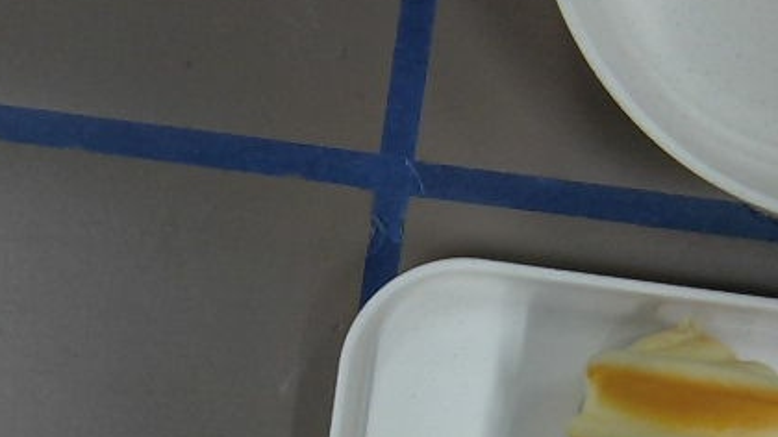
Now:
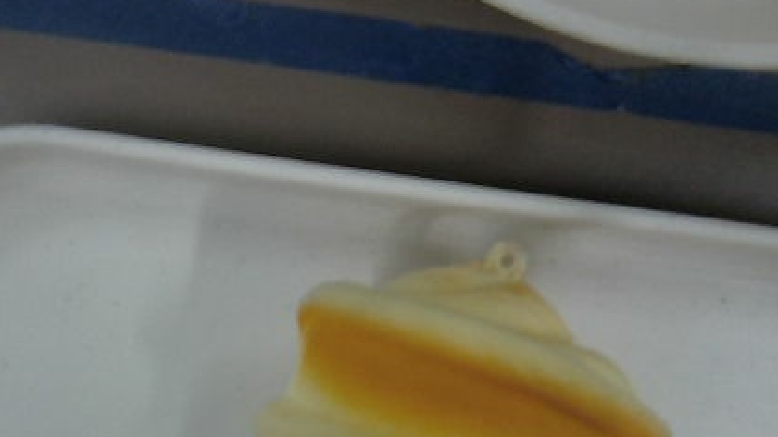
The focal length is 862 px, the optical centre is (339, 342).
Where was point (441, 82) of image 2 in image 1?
[683, 227]
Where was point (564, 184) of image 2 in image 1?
[753, 285]
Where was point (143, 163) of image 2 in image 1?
[515, 277]
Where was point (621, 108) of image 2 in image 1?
out of view
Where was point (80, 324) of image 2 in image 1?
[462, 371]
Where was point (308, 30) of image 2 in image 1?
[606, 198]
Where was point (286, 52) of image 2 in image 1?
[593, 211]
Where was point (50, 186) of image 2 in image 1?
[453, 289]
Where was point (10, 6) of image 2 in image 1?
[433, 185]
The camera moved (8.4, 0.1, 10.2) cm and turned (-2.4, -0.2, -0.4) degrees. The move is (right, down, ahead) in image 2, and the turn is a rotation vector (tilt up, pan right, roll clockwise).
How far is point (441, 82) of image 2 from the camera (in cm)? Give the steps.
In image 1: (683, 227)
Lens distortion: small
Corrected for the turn = (683, 227) rotated by (2.4, 0.2, 0.4) degrees = (690, 192)
Disparity in x = 690 − 441 = 249 px
Pixels from centre = 690 − 339 = 351 px
Depth = (focal length × move right − pixels from centre × move ahead) / disparity = (862 × 8.4 − 351 × 10.2) / 249 = (7240.8 − 3580.2) / 249 = 3660.6 / 249 = 14.7 cm
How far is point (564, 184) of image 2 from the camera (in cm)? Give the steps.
In image 1: (753, 285)
Lens distortion: small
Corrected for the turn = (753, 285) rotated by (2.4, 0.2, 0.4) degrees = (759, 251)
Disparity in x = 759 − 564 = 195 px
Pixels from centre = 759 − 339 = 420 px
Depth = (focal length × move right − pixels from centre × move ahead) / disparity = (862 × 8.4 − 420 × 10.2) / 195 = (7240.8 − 4284) / 195 = 2956.8 / 195 = 15.2 cm
